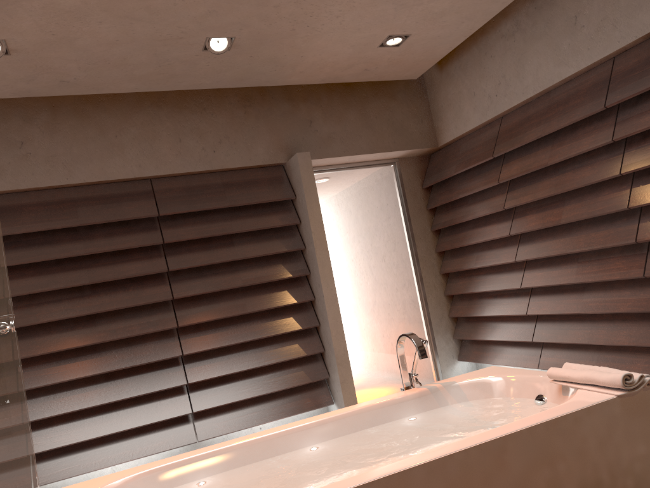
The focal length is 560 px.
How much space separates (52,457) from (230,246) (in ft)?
5.60

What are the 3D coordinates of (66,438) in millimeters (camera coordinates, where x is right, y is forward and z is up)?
(-1567, 3420, -1182)

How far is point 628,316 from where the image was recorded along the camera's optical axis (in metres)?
3.26

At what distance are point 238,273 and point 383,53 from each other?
1.81 metres

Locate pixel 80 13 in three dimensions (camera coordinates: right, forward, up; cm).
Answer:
(-114, 263, 108)

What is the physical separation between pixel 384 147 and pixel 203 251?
1695 mm

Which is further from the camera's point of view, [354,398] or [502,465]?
[354,398]

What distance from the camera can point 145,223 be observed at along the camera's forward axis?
3.82m

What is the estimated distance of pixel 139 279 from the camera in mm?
3762

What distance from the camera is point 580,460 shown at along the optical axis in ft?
5.84

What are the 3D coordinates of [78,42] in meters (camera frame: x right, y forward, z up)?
(-1.27, 2.90, 1.03)

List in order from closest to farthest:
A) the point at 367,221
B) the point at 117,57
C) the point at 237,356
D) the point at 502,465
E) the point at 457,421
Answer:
the point at 502,465
the point at 457,421
the point at 117,57
the point at 237,356
the point at 367,221

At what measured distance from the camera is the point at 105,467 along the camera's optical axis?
3456 mm

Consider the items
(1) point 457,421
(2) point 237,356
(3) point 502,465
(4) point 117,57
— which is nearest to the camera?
(3) point 502,465

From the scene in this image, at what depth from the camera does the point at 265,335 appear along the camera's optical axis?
3920 mm

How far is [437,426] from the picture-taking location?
7.25 feet

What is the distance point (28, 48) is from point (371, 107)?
8.32 feet

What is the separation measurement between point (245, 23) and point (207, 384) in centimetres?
231

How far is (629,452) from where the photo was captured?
1856mm

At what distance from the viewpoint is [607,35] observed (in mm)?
3110

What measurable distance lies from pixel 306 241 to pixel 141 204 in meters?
1.17

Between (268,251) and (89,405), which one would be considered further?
(268,251)
